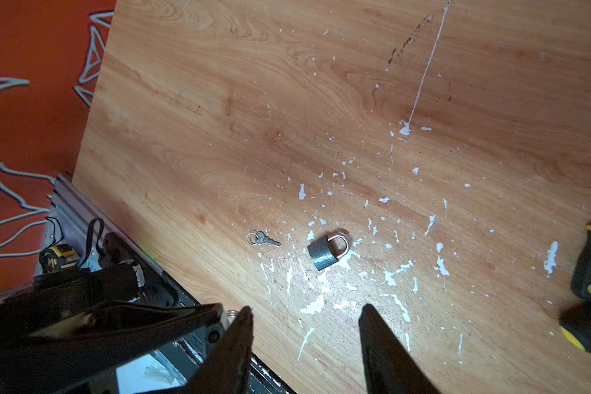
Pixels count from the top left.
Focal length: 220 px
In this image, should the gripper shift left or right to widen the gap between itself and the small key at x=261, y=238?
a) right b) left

a) right

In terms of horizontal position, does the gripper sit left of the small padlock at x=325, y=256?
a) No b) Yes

b) Yes

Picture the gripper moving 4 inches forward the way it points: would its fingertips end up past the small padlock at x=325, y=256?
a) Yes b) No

b) No

